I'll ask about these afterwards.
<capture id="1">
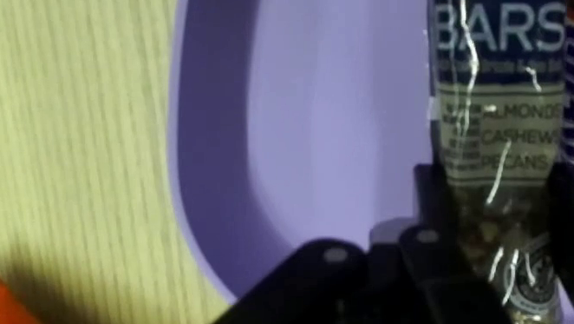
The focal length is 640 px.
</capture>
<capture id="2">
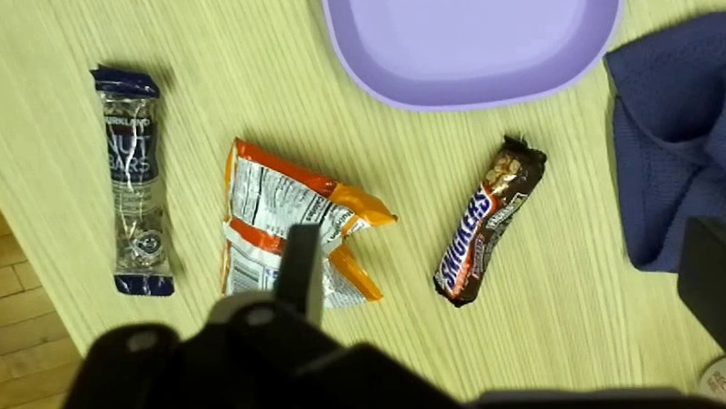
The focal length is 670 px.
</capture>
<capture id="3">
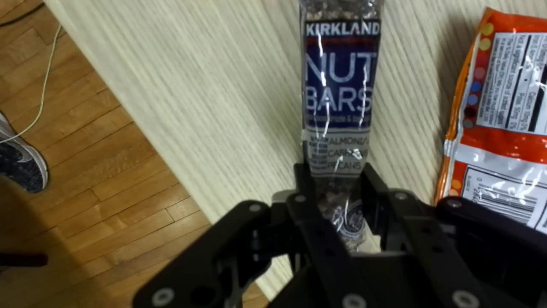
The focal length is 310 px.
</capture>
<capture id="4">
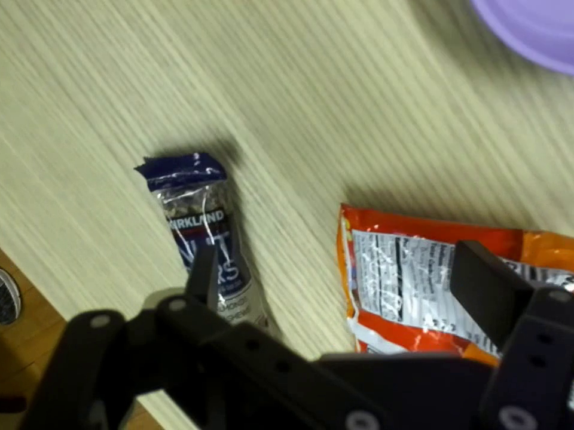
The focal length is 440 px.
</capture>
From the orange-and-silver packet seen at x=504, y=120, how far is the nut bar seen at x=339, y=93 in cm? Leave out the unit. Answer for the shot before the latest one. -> 8.3
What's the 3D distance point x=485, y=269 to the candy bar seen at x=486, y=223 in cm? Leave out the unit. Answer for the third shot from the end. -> 3.9
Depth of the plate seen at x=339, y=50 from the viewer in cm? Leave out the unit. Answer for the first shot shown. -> 21.2
